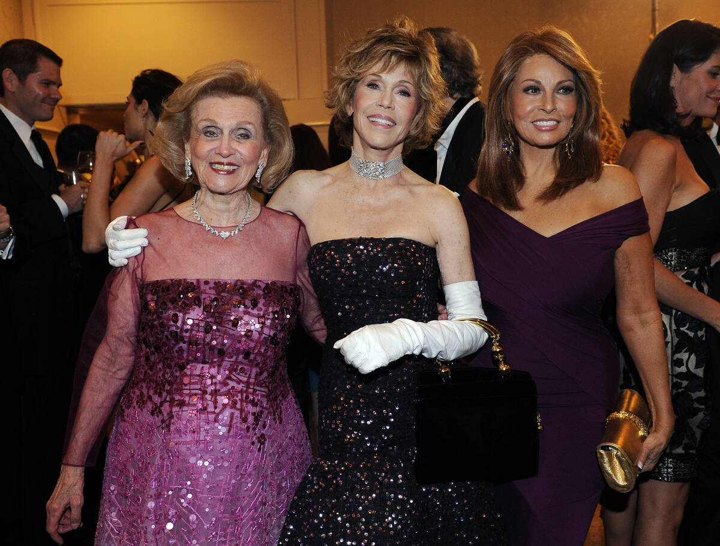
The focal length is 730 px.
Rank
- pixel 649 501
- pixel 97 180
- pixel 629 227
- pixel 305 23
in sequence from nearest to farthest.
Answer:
pixel 629 227 → pixel 649 501 → pixel 97 180 → pixel 305 23

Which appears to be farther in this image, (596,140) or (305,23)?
(305,23)

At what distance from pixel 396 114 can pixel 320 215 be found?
35 centimetres

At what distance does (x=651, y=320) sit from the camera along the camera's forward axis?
213 cm

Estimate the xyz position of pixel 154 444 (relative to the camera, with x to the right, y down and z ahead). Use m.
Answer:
(-0.52, 0.43, 1.84)

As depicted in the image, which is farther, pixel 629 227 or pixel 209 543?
pixel 629 227

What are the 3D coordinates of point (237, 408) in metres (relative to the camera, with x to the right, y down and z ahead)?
(-0.31, 0.34, 1.85)

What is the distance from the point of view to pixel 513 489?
2025mm

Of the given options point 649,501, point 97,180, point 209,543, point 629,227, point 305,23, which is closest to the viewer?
point 209,543

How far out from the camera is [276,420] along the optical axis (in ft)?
6.33

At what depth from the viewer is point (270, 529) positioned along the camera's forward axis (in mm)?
1855

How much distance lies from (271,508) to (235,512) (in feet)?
0.34

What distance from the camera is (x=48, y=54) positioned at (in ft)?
12.0

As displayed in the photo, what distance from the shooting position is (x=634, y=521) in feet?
9.35

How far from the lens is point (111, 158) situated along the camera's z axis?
10.6 ft

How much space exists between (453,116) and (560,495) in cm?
156

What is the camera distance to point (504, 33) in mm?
5992

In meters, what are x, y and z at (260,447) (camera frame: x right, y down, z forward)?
(-0.26, 0.45, 1.88)

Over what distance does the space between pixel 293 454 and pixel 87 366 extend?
0.63 m

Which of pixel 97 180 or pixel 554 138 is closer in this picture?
pixel 554 138

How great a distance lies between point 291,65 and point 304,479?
5181mm

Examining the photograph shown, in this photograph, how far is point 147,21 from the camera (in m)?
6.44

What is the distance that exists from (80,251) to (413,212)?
2.48 metres
